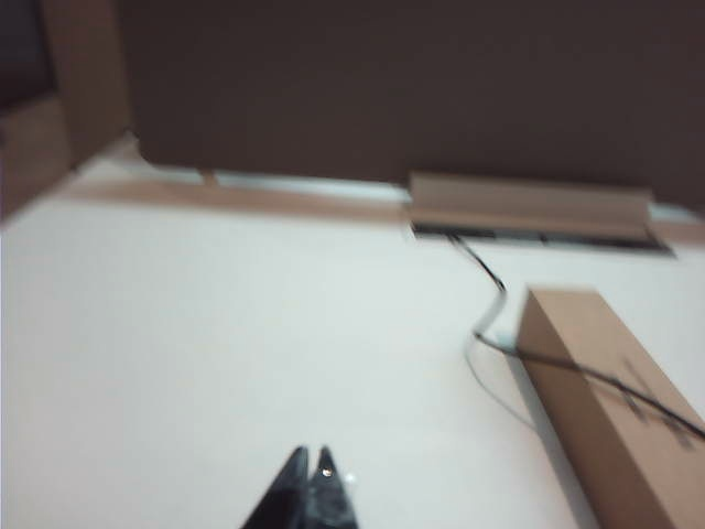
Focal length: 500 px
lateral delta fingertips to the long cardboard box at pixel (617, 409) 6.9 in right
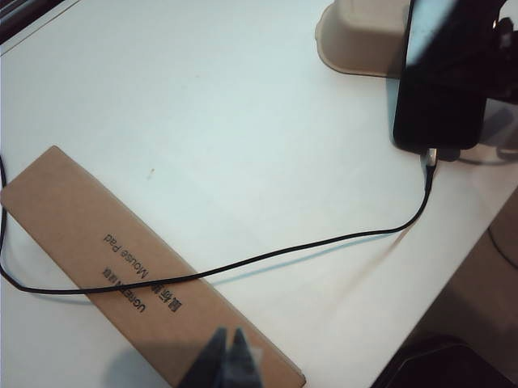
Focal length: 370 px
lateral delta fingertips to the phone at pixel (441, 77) 7.2 in right
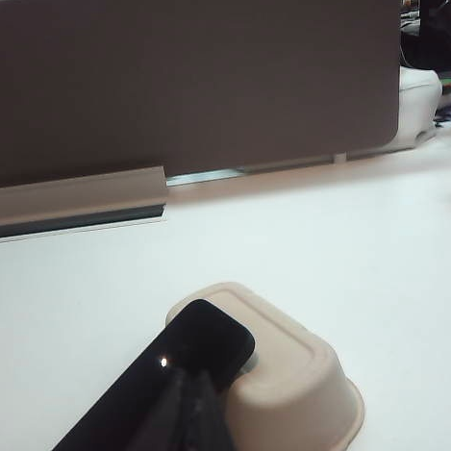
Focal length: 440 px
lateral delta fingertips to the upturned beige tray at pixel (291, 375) 1.8 in right
